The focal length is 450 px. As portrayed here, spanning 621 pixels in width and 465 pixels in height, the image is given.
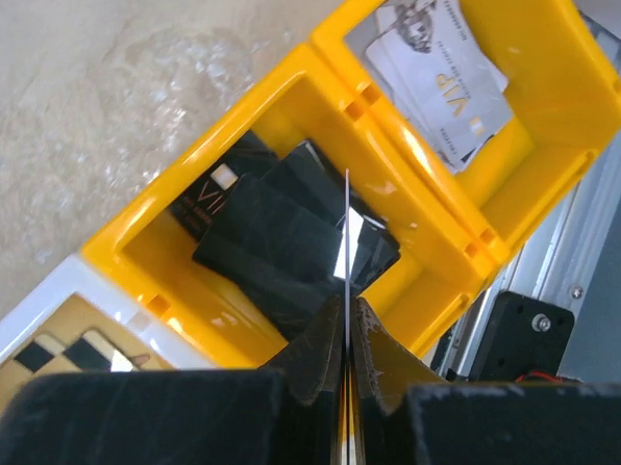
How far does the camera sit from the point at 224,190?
24.2 cm

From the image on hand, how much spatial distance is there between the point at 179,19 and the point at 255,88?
9.2 centimetres

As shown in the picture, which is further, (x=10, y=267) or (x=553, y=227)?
(x=553, y=227)

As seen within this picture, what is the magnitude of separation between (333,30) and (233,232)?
11.4 centimetres

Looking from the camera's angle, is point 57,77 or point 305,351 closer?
point 305,351

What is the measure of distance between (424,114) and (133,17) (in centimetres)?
16.3

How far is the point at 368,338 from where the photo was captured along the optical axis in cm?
10.2

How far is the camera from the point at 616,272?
337 millimetres

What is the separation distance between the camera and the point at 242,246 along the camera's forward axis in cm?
24.8

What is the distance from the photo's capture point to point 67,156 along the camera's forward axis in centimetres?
23.8

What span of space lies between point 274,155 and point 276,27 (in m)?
0.073

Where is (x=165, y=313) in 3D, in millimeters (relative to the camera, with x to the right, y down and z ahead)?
(-56, 32, 181)

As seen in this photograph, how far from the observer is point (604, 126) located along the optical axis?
244 mm

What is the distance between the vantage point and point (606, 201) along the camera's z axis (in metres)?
0.325

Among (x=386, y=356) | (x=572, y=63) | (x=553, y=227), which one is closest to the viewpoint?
(x=386, y=356)

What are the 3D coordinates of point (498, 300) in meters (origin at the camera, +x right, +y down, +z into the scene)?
(0.137, 0.049, 0.316)

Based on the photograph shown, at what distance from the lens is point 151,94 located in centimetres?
24.3
